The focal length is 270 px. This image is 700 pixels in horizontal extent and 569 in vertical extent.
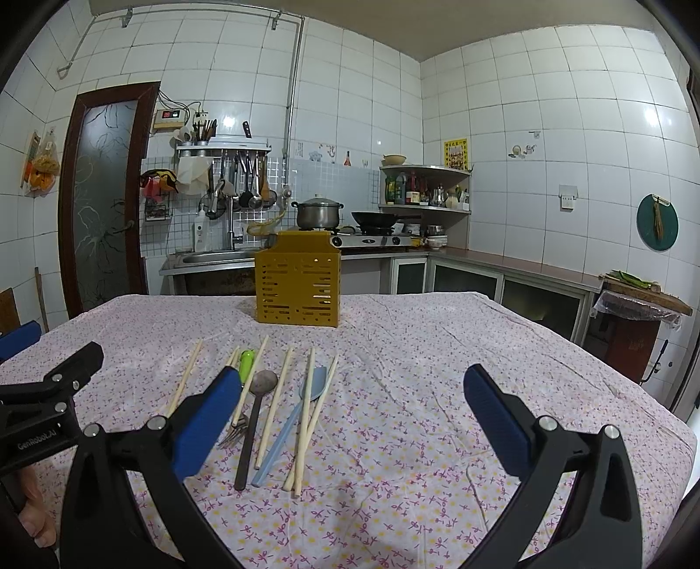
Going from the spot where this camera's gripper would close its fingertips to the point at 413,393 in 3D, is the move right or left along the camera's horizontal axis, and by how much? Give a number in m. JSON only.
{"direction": "right", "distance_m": 0.071}

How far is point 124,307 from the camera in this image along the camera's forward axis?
0.488 m

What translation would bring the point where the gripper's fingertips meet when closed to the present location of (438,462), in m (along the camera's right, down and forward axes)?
(0.073, 0.111, 0.056)

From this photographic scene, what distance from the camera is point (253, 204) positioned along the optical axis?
1477 millimetres

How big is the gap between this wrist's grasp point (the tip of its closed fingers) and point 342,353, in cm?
26.2

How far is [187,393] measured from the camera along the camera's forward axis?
0.839 ft

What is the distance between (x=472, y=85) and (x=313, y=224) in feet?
6.224

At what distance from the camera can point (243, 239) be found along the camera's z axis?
1.469m

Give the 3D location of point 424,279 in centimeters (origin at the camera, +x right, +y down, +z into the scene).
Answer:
(48.9, -5.8, 175.7)

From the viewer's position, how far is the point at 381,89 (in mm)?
1899

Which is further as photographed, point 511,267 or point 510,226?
point 510,226

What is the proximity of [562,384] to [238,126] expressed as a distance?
1912 mm

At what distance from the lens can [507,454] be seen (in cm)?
6.2

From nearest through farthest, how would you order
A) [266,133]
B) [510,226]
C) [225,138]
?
[225,138] → [266,133] → [510,226]

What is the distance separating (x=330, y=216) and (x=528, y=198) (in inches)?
55.88

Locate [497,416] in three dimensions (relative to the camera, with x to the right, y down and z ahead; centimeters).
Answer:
(5.0, 4.4, 7.4)

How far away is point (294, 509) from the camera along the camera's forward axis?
0.139 meters

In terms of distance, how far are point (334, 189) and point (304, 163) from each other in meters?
0.305

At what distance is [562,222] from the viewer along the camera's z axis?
1.366 m

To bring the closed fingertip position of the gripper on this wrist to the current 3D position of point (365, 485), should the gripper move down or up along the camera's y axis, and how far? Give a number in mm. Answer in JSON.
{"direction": "down", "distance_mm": 114}

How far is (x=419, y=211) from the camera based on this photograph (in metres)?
2.219

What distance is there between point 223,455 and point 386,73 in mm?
2737

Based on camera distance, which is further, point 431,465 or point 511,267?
point 511,267

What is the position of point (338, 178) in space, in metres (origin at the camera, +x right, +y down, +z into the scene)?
(-0.092, -0.809, 1.894)

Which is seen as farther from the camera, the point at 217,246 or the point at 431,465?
the point at 217,246

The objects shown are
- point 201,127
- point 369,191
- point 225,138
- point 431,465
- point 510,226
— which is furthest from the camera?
point 369,191

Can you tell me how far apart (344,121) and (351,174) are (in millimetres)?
437
